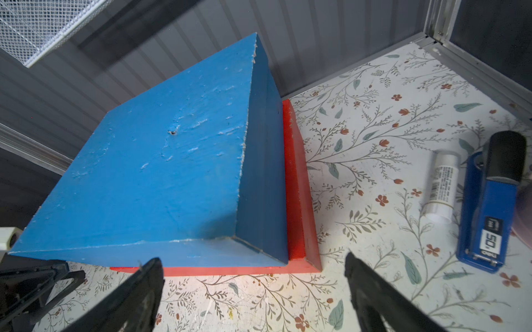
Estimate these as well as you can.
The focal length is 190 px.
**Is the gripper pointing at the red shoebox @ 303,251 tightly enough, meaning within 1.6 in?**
No

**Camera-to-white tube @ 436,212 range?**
9.5 in

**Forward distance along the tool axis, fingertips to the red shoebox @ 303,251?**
3.0 in

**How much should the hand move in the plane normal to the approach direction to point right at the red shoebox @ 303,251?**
Right: 1.9 in, then down: 3.2 in

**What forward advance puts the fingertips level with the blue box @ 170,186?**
2.8 in

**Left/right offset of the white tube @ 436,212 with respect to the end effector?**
Right: 9.1 in

